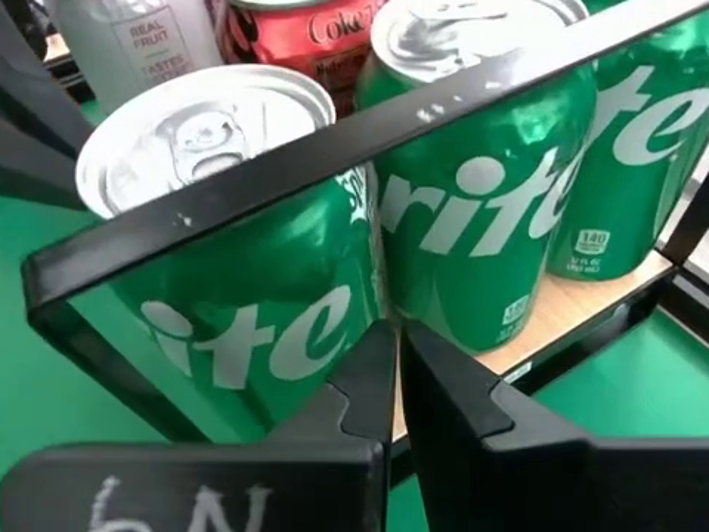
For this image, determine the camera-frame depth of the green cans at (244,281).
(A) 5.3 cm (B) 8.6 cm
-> B
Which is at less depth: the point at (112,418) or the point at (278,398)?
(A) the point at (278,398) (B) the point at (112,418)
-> A
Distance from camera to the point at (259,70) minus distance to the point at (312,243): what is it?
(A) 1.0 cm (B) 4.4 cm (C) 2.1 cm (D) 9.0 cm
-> C
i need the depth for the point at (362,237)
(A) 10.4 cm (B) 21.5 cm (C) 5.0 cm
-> A
